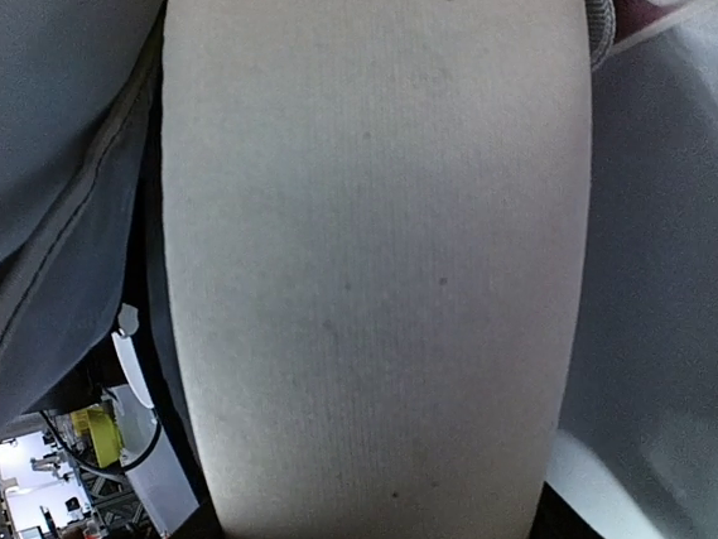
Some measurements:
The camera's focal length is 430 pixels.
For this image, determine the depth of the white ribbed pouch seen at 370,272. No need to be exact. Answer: 0.06 m
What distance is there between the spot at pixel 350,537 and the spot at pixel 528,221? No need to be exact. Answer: 0.06 m
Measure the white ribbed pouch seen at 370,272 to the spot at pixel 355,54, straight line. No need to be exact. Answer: 0.03 m
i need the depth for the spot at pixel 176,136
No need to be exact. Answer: 0.06 m
